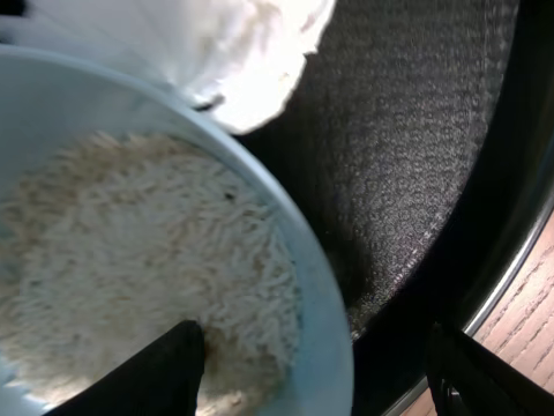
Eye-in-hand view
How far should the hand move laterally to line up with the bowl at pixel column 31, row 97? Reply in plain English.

That's 5.9 cm to the left.

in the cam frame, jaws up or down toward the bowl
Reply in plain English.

Move up in the image.

